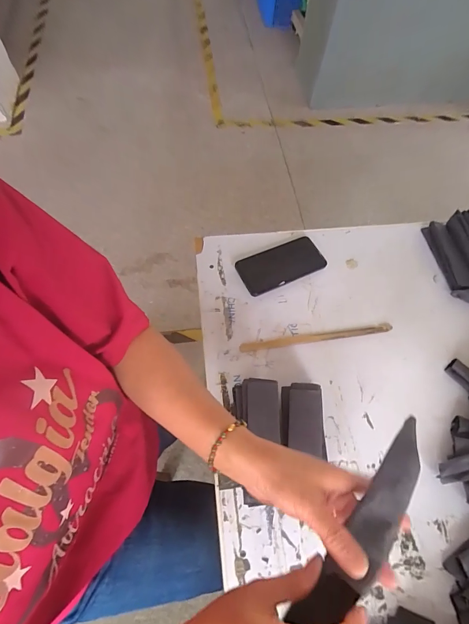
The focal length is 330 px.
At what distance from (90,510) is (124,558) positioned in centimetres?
13.6

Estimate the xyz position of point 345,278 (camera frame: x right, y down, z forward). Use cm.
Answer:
(21.2, -6.3, 63.4)

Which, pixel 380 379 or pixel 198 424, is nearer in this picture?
pixel 198 424

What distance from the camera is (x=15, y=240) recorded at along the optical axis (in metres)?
0.25

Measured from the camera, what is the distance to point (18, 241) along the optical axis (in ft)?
0.82

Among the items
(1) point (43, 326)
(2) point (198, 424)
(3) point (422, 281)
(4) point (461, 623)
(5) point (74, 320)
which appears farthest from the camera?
(3) point (422, 281)

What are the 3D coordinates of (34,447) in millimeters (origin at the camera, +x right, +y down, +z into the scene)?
(-153, 104, 255)

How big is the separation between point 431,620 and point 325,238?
1.950 feet

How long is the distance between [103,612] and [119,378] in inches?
13.30

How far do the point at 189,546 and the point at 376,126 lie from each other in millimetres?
2507

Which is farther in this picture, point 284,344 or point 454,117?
point 454,117

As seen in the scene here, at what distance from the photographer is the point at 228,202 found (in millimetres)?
2182

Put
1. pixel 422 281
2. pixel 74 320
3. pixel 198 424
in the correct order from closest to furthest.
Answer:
pixel 74 320 < pixel 198 424 < pixel 422 281

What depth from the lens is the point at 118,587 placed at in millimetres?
444

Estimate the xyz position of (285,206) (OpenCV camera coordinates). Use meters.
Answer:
(0.318, -0.656, 2.067)

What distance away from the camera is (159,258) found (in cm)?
157.4

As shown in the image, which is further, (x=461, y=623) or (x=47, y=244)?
(x=461, y=623)

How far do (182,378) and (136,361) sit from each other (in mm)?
56

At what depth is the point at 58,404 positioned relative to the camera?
0.916ft

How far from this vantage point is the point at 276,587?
279 mm

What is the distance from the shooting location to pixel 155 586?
18.22 inches

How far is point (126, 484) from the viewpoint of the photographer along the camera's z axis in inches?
17.29

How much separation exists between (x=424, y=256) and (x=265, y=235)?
0.32m
